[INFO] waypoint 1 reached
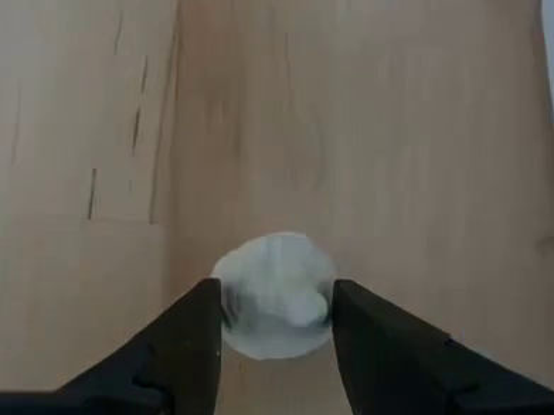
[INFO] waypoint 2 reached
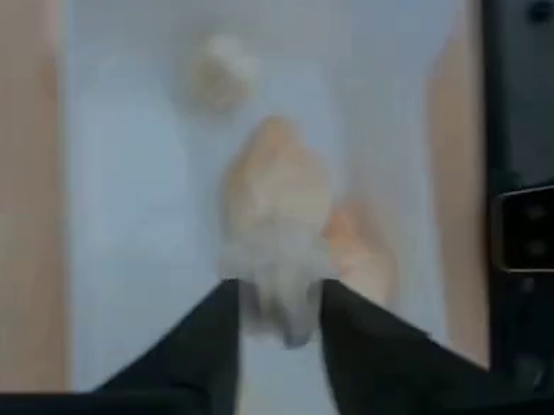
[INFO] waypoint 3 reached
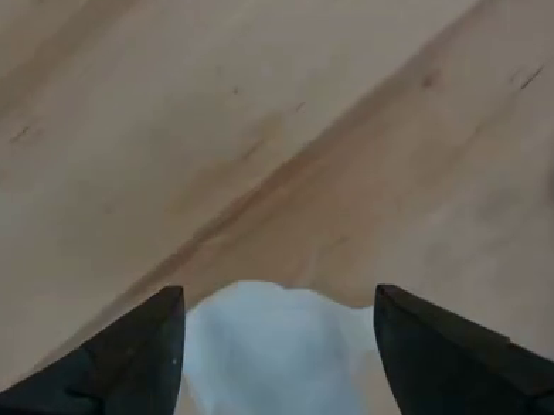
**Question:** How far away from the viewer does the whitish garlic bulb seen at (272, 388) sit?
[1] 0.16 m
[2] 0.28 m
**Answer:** [1]

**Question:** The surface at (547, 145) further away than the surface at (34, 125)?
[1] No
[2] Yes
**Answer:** [2]

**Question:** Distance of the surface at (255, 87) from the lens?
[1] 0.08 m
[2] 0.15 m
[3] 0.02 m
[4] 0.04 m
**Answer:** [2]

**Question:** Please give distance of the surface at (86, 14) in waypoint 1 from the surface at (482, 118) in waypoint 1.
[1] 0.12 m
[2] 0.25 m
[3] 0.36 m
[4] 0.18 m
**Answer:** [1]

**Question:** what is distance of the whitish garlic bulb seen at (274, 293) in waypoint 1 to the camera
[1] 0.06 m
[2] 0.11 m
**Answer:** [2]

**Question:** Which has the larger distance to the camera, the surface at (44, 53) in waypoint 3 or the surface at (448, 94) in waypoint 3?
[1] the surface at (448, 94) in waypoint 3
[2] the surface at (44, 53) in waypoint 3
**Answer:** [1]

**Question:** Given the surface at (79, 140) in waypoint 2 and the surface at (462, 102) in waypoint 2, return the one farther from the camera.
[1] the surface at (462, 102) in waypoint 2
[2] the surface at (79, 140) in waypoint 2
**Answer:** [1]

